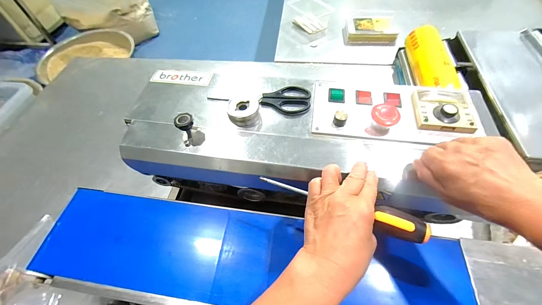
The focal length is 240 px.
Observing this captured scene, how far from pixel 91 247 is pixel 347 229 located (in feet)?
1.318

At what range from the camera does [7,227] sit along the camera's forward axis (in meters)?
0.532

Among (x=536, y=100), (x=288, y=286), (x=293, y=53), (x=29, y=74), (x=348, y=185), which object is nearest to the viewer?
(x=288, y=286)

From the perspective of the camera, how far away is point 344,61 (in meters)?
0.868

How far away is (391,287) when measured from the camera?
0.335 meters

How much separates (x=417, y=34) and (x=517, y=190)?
664 mm

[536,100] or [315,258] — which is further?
[536,100]

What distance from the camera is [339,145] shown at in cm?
33.7

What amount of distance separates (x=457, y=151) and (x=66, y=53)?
2559mm

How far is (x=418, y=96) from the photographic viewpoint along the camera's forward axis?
1.198ft

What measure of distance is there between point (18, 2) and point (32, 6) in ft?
0.253

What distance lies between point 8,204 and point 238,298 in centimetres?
59.6

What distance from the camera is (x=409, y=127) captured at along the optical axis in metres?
0.348

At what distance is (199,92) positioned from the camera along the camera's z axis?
1.336 ft

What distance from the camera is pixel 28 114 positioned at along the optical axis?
0.755 metres

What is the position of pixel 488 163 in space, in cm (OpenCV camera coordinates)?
(21.3, 1.0, 23.9)

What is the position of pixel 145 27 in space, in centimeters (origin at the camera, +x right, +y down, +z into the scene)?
(-112.9, -112.9, 219.8)

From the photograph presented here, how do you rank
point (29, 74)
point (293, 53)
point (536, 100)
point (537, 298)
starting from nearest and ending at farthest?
point (537, 298) → point (536, 100) → point (293, 53) → point (29, 74)

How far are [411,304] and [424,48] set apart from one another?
66.8cm

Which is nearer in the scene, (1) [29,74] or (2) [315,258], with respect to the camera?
(2) [315,258]

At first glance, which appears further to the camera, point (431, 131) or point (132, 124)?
point (132, 124)

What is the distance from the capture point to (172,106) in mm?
395

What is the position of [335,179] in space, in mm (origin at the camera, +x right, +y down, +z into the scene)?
(72, 31, 272)
